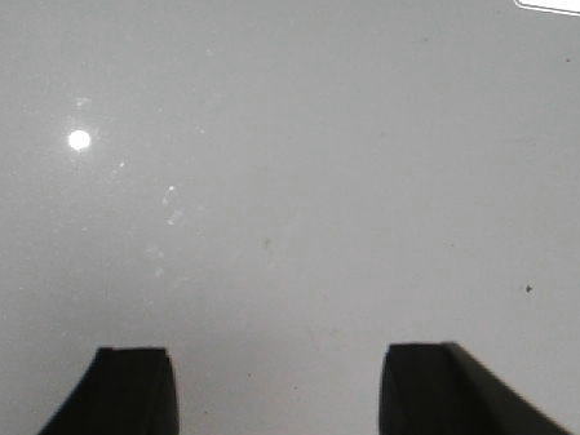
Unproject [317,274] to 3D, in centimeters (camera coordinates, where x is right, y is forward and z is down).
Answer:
(1.5, 35.5, 3.2)

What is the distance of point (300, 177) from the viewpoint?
0.380 metres

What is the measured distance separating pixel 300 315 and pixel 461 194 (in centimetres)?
12.7

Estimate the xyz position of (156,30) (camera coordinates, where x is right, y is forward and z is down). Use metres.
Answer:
(-0.087, 0.415, -0.122)

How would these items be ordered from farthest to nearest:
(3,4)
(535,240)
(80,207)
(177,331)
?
1. (3,4)
2. (535,240)
3. (80,207)
4. (177,331)

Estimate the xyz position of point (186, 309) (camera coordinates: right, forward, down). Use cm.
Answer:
(-5.5, 33.8, 4.9)

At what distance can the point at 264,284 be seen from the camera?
349mm

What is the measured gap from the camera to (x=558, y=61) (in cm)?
44.2

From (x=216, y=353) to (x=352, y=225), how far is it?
0.108 m

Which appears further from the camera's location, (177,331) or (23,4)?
(23,4)

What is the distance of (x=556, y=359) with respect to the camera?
0.351 meters

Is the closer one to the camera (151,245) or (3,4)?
(151,245)

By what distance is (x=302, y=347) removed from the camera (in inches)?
13.26

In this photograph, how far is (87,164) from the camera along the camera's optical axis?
0.367 m

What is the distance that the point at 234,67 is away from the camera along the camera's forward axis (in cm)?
40.9

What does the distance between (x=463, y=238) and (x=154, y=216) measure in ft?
0.587

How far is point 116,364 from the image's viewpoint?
0.342 ft

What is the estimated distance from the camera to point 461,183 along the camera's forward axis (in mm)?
392

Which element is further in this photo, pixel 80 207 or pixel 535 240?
pixel 535 240

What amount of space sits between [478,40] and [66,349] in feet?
1.080

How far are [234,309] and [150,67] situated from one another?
0.167 m

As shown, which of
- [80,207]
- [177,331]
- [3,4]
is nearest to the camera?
[177,331]

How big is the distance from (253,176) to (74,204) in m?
0.104
